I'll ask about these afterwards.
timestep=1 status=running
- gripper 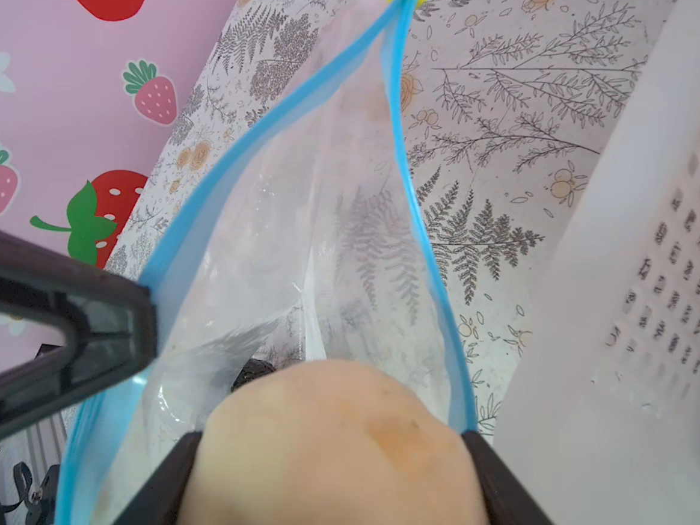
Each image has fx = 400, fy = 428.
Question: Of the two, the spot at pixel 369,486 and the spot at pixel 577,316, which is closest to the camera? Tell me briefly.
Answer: Going with the spot at pixel 369,486.

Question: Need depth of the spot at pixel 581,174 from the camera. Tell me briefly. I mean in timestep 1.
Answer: Estimated at 225 millimeters.

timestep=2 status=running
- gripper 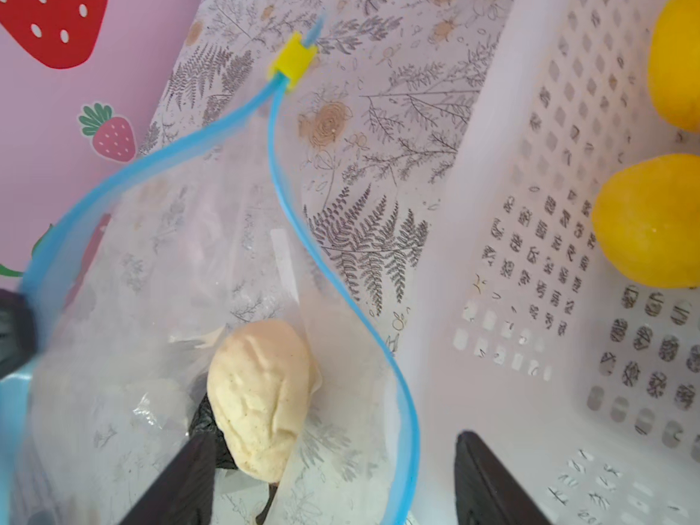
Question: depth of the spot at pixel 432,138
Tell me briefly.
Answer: Maybe 292 millimeters.

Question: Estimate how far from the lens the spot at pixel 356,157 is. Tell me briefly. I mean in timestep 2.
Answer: 330 millimeters, roughly.

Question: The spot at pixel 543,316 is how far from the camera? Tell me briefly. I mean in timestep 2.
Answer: I'd estimate 188 millimeters.

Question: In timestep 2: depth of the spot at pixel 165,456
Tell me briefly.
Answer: The depth is 371 millimeters.

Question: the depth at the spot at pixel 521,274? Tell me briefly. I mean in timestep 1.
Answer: 231 millimeters.

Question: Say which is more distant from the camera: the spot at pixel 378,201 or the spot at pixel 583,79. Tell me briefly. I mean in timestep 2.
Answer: I think the spot at pixel 378,201.

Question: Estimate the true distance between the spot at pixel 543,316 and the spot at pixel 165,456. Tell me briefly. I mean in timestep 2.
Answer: Approximately 341 millimeters.

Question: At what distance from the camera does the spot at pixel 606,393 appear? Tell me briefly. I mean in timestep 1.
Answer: 128 millimeters.

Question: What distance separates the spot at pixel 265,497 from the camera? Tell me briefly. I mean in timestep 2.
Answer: Close to 306 millimeters.

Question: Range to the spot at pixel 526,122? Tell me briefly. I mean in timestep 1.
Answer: Maybe 251 millimeters.

